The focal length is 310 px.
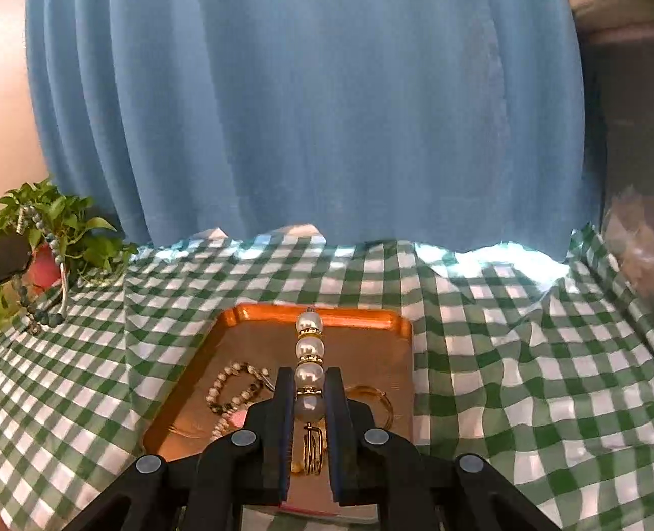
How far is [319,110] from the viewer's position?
429 mm

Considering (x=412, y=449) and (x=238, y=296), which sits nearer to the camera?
(x=412, y=449)

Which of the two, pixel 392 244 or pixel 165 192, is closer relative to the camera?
pixel 392 244

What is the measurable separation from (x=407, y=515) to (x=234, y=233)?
61.4cm

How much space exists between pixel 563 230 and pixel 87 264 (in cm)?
100.3

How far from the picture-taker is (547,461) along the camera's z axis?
17.9 centimetres

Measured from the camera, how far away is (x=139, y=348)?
1.214 ft

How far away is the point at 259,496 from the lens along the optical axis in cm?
5.8

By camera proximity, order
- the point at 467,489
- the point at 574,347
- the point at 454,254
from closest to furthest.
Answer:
the point at 467,489 < the point at 574,347 < the point at 454,254

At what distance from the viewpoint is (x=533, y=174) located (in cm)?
39.7

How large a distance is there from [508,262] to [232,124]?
1.758 ft

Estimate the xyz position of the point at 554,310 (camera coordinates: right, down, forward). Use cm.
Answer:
(32.5, 5.4, 35.1)

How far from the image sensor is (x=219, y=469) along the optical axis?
0.059m

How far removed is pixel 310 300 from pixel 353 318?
78 mm

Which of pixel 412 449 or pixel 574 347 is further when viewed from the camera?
pixel 574 347

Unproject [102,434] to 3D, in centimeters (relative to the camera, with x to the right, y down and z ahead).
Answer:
(-25.1, 18.4, 24.0)

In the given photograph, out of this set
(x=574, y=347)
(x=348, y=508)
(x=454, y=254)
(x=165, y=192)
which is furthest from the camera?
(x=165, y=192)

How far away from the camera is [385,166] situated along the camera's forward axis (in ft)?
1.488

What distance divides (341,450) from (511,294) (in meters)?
0.428

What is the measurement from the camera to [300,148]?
52.5 centimetres

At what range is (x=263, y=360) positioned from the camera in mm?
344

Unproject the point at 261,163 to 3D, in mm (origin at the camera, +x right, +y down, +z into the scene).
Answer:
(-119, -192, 550)

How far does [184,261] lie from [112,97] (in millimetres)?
424
